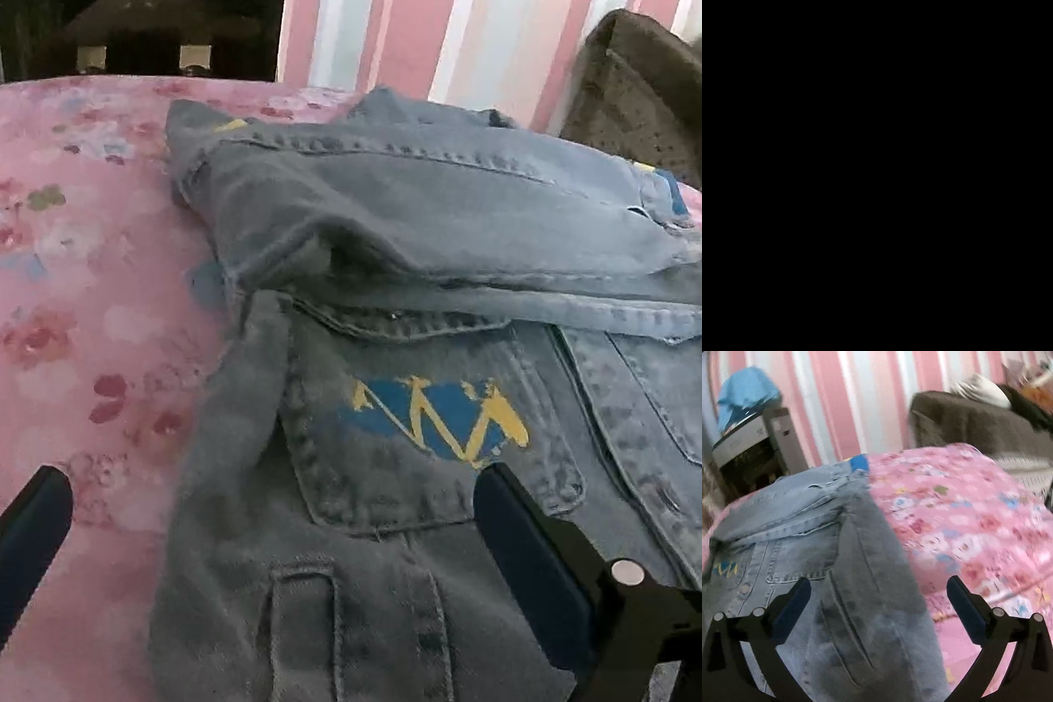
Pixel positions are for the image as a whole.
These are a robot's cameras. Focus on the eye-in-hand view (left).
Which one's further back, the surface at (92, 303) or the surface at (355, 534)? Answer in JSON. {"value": "surface at (92, 303)"}
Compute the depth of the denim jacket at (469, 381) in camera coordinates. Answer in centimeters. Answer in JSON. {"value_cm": 21.4}
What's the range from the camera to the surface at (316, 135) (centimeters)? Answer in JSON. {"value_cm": 24.3}
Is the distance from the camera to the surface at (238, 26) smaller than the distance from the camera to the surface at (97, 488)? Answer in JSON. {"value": false}
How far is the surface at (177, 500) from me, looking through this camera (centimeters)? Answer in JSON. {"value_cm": 12.9}
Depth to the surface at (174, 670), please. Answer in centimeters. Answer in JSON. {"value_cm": 10.1}
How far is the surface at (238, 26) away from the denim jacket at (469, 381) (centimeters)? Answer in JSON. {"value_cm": 51.3}
